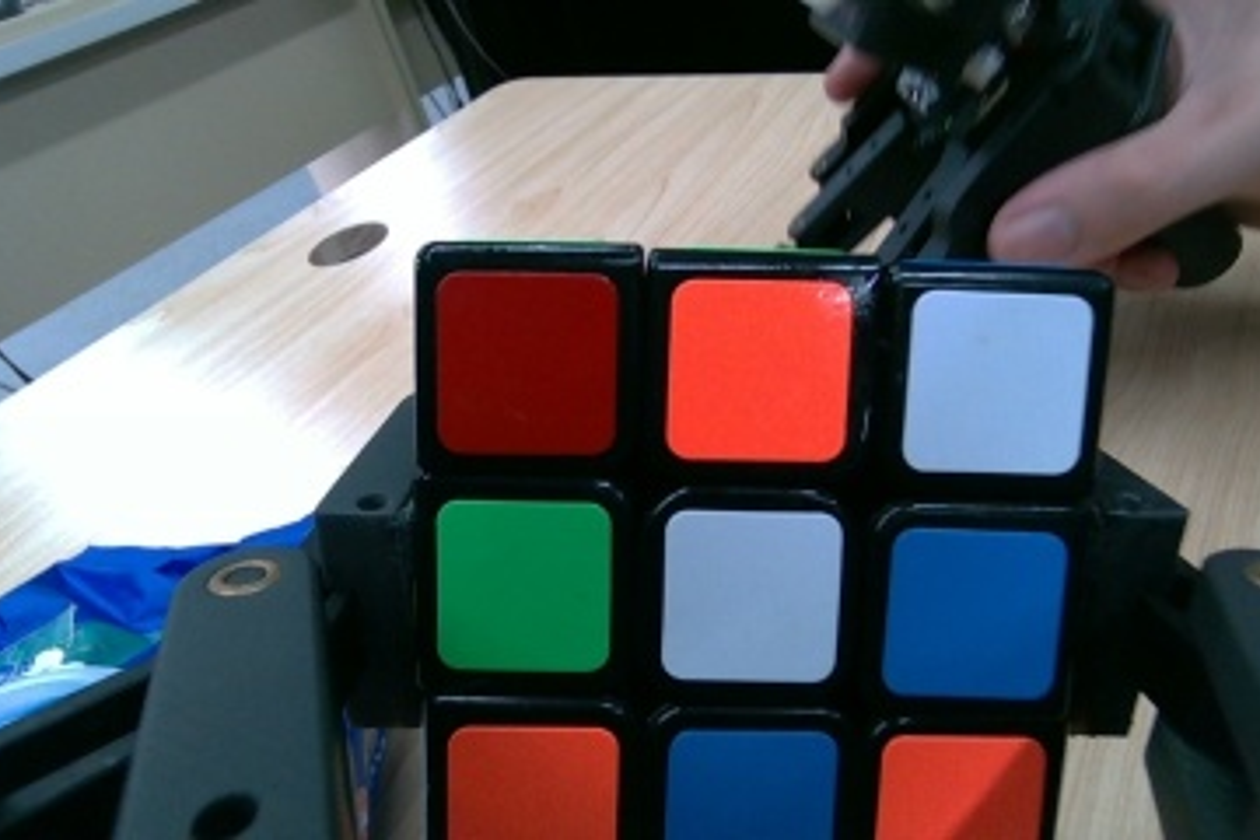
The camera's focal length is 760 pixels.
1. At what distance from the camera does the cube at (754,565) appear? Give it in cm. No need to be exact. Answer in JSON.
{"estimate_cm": 7}
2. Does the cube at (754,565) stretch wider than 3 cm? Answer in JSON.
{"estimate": false}
